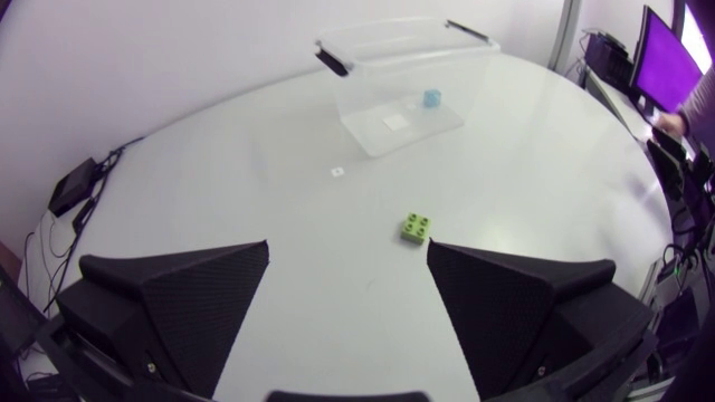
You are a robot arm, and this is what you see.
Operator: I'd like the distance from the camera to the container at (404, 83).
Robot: 0.329 meters
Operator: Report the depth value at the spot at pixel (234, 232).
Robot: 0.347 meters
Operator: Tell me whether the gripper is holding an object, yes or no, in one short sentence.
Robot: No, the gripper's fingers are open and empty.
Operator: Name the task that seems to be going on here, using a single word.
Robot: Sorting
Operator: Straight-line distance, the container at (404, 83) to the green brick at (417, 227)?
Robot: 0.198 meters
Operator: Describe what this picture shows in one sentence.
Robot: A robot gripper's two dark fingers are open above a white table holding a green studded brick and a clear plastic box with a light blue block in it, with monitors and a person's hand off to the right.
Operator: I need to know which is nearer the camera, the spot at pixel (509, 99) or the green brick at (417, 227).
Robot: the green brick at (417, 227)
